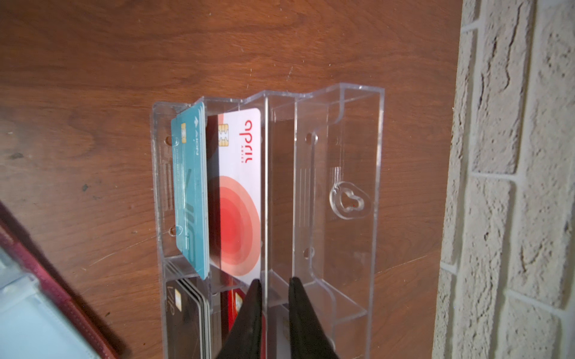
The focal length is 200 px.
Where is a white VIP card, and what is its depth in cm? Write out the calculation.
Location: (234, 129)
Opposite edges: (233, 112), (236, 277)
Size in the image = sqrt((236 - 233)^2 + (277 - 112)^2) = 165 px
Physical size: about 8.2 cm
Depth = focal length * physical size / size in the image = 200 * 8.2 / 165 = 9.9 cm
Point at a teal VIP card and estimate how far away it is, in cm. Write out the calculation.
Location: (188, 125)
Opposite edges: (188, 108), (191, 264)
Size in the image = sqrt((191 - 188)^2 + (264 - 108)^2) = 156 px
Physical size: about 8.5 cm
Depth = focal length * physical size / size in the image = 200 * 8.5 / 156 = 10.9 cm
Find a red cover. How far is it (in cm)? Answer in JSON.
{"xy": [54, 292], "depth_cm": 12.5}
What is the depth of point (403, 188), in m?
0.26
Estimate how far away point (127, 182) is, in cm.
13.7
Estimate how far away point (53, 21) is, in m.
0.12
